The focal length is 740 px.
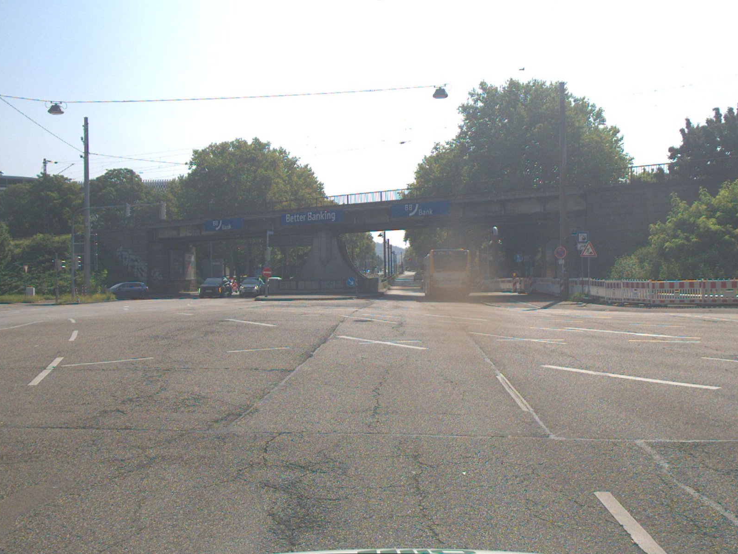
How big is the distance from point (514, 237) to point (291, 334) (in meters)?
63.2

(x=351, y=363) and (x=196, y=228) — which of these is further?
(x=196, y=228)

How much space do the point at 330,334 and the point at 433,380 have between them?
6917mm

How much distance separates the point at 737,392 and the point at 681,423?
7.58ft

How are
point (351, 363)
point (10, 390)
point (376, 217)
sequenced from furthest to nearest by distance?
point (376, 217) > point (351, 363) > point (10, 390)

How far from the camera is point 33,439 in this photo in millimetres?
7003

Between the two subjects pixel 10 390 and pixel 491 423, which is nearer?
pixel 491 423

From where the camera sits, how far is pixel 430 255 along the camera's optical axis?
4669 centimetres

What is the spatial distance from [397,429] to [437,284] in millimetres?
39024

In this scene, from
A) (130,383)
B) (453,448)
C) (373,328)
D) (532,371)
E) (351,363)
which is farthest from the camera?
(373,328)

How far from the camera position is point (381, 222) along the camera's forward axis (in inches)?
2232

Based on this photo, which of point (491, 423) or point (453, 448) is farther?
point (491, 423)

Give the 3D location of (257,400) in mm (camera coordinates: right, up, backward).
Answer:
(-1315, -1390, -8819)

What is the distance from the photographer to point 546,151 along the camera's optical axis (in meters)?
79.2

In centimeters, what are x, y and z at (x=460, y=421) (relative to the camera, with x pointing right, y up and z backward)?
(94, -143, -772)

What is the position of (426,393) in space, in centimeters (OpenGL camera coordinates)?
(72, -138, -932)

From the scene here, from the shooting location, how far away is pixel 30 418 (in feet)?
26.1

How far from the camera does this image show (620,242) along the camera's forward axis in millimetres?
44359

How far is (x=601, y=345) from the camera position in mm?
14960

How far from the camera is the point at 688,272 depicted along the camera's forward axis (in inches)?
1350

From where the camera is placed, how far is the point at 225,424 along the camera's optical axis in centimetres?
769

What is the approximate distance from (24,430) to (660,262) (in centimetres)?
3372

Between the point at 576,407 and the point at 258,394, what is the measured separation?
152 inches
